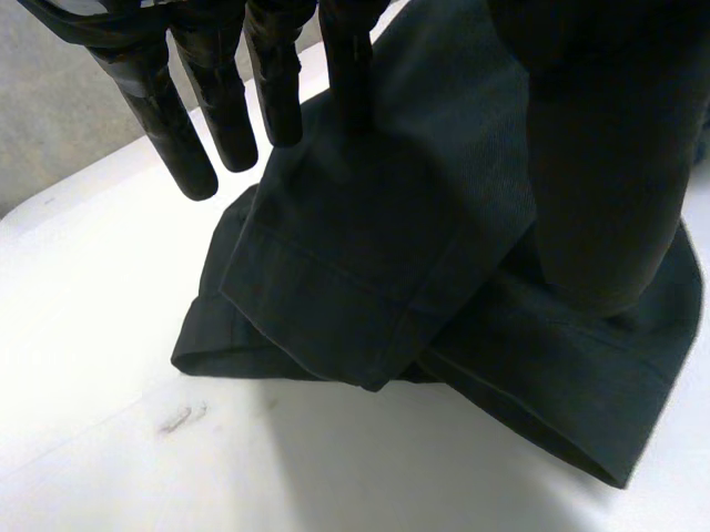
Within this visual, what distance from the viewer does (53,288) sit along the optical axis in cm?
41.7

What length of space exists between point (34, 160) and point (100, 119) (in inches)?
4.32

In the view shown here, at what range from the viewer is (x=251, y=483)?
22.1 cm

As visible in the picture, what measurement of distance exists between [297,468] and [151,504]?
88 millimetres

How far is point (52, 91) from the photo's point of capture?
0.587 m

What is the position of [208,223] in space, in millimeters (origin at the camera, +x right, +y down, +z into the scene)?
(-141, -44, 415)

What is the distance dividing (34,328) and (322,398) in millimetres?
301

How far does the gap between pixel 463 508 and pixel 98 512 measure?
201 millimetres

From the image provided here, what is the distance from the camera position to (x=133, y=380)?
304 mm

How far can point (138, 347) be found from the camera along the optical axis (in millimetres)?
326

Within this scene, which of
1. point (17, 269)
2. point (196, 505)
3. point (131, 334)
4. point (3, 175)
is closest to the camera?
point (196, 505)

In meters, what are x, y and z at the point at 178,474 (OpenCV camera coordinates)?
(-0.099, 0.115, 0.241)

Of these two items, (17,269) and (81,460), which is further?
(17,269)

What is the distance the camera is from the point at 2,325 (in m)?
0.392

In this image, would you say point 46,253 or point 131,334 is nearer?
point 131,334

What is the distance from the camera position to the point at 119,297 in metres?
0.379

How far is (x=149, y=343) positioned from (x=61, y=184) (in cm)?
44.5

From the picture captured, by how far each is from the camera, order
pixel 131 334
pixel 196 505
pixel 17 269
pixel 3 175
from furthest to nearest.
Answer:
1. pixel 3 175
2. pixel 17 269
3. pixel 131 334
4. pixel 196 505

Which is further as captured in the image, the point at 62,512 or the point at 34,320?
the point at 34,320

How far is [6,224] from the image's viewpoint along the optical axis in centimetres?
58.6

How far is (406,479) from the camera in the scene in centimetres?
19.3

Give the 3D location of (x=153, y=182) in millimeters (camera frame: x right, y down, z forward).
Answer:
(-240, -104, 514)

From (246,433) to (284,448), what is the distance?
0.029 metres
